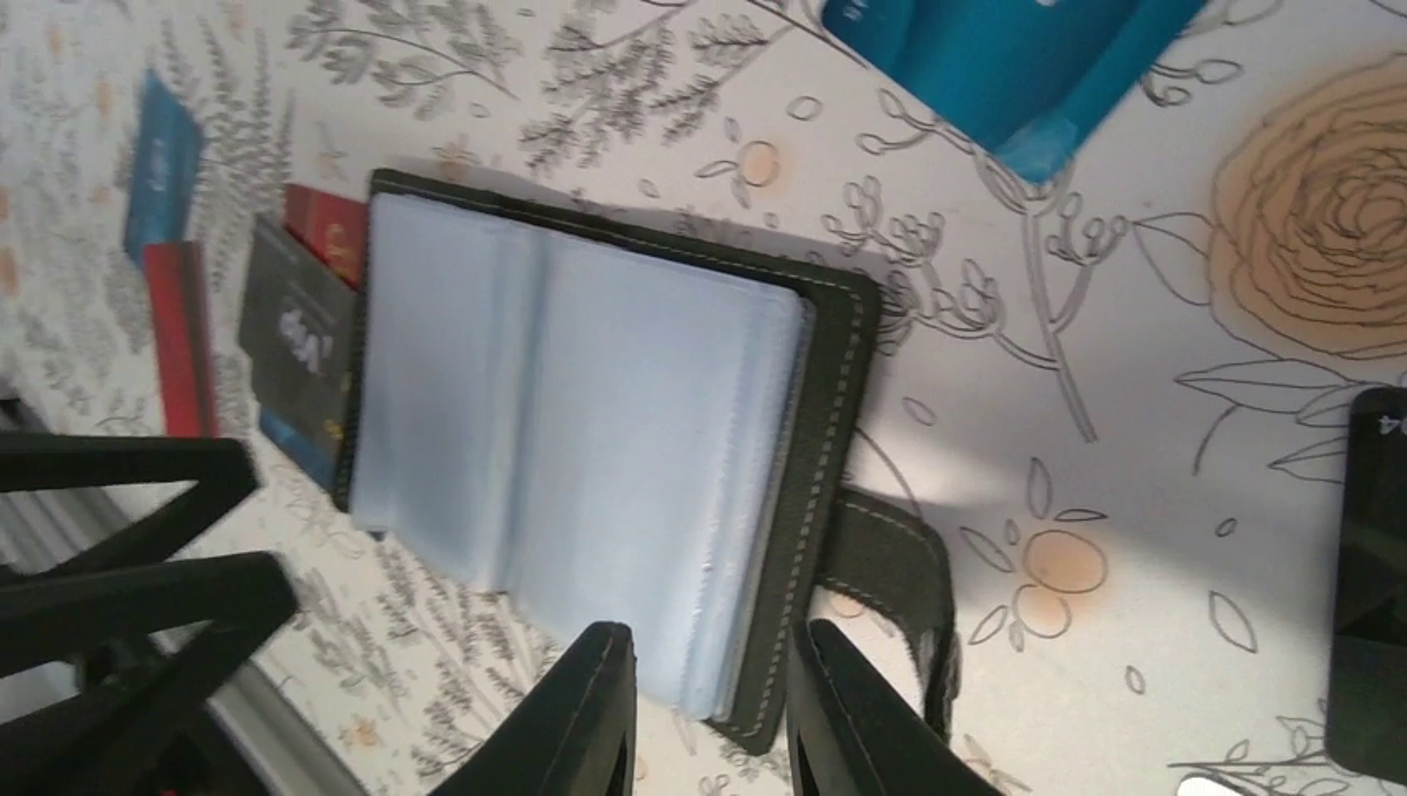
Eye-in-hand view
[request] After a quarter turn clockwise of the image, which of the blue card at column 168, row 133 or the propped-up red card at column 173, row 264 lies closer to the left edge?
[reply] The propped-up red card.
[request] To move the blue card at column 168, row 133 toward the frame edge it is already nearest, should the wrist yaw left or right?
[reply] Right.
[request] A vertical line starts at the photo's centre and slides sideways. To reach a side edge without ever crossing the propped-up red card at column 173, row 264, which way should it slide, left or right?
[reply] Right.
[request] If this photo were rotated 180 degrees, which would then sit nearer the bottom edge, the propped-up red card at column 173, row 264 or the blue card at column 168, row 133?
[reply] The blue card.
